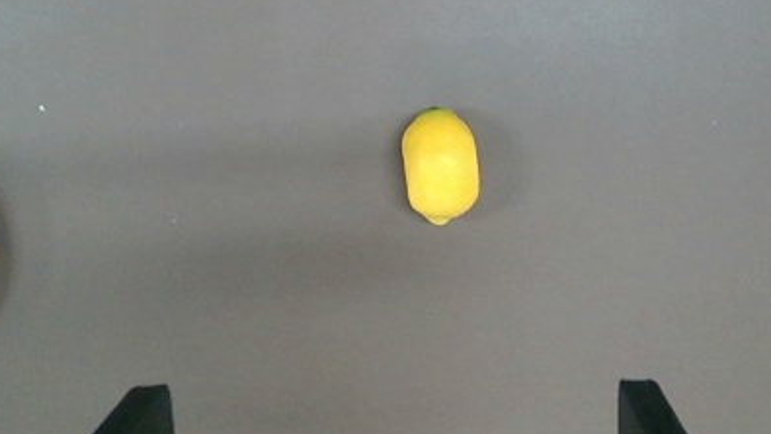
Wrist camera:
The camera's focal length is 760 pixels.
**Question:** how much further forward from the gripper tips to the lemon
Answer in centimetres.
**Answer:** Roughly 40.9 centimetres.

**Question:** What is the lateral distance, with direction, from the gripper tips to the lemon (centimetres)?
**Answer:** Right: 0.9 centimetres.

